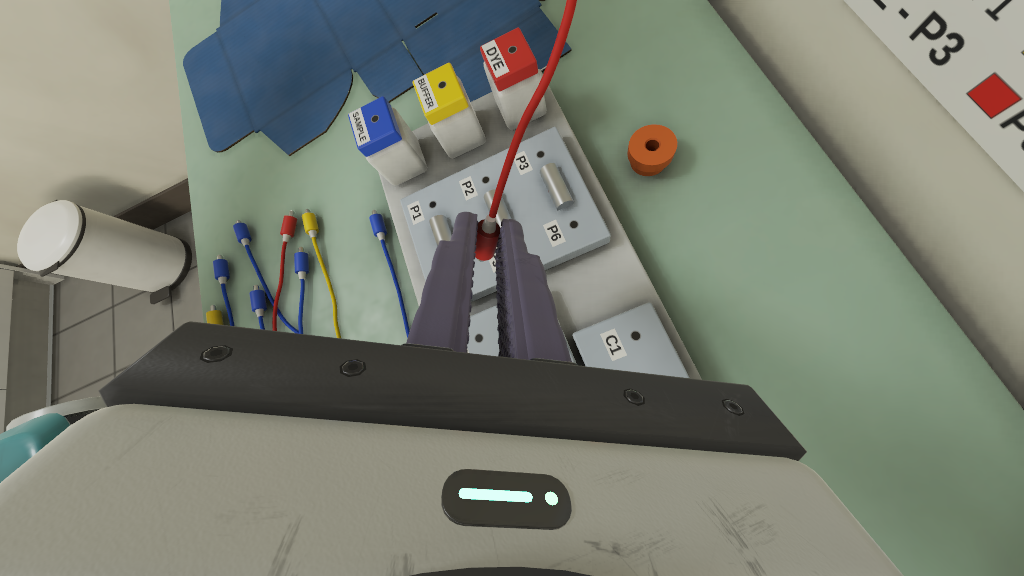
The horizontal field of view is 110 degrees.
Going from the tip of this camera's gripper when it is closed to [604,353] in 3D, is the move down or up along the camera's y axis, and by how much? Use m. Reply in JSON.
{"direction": "down", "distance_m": 0.080}

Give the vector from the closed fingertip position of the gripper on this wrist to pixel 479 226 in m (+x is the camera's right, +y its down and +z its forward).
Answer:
(-0.004, -0.004, -0.008)

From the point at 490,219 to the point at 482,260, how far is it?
1.20 inches

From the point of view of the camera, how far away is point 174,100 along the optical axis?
1.170 meters

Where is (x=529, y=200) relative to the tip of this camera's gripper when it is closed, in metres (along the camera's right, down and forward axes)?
(0.030, -0.048, 0.113)

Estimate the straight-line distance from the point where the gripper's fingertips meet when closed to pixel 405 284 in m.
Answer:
0.201

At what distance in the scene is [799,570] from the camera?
0.052 meters

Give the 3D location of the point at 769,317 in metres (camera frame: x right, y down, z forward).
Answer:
(0.216, 0.025, 0.301)

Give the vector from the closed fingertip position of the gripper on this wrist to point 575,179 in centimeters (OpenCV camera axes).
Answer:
(7.0, -6.5, 10.9)

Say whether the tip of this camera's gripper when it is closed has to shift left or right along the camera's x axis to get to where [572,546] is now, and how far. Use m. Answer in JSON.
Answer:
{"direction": "right", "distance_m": 0.023}

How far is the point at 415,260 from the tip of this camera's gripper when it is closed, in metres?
0.164

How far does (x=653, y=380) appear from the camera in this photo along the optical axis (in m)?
0.084

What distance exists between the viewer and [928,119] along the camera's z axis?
0.827 ft

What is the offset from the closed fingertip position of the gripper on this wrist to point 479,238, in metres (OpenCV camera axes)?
(-0.004, 0.003, -0.007)

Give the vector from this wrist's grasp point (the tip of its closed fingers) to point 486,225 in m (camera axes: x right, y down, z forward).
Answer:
(0.001, -0.004, -0.012)

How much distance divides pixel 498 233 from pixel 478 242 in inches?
0.50

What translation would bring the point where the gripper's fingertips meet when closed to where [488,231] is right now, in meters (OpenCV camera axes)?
(0.002, -0.001, -0.010)

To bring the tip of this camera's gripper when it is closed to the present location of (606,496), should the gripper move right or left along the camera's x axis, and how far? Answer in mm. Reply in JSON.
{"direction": "right", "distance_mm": 29}

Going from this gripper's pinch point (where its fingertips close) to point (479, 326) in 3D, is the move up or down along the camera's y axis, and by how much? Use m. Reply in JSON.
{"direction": "down", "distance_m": 0.062}
